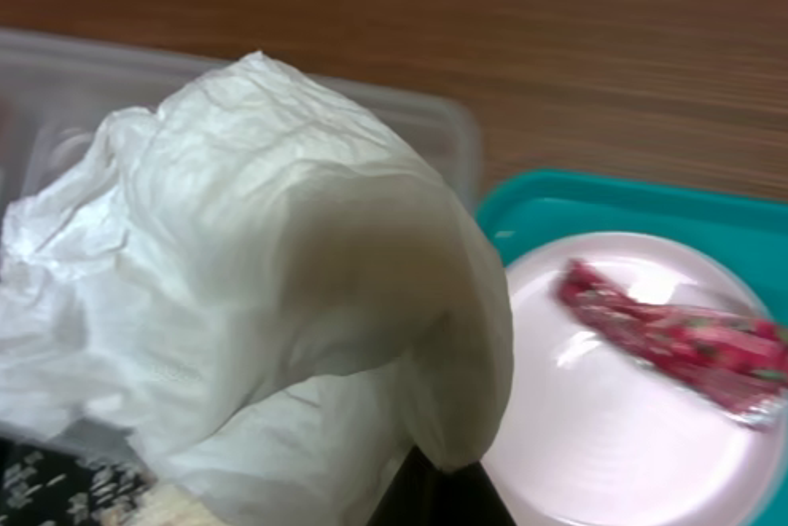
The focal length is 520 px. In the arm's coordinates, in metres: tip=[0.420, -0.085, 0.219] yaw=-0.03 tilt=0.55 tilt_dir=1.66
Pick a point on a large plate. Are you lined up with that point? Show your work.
Large plate: at (635, 478)
Where the gripper would land: (469, 376)
Gap right in the picture ≈ 0.098 m
Gap up in the picture ≈ -0.058 m
Picture right, in the arm's axes = (cos(yaw), sin(yaw)) = (cos(-0.03), sin(-0.03)) = (1.000, -0.030)
Picture up, in the arm's axes = (-sin(yaw), cos(yaw)) = (0.030, 1.000)
Move = gap right × picture right + gap up × picture up = 0.098 × (1.000, -0.030) + (-0.058) × (0.030, 1.000) = (0.096, -0.061) m
Goal = tip + move = (0.420, -0.085) + (0.096, -0.061) = (0.516, -0.146) m
Distance to move = √(0.096² + (-0.061)²) = 0.114 m
Lined up (within 0.02 m)? 0.114 ≥ 0.02, so no
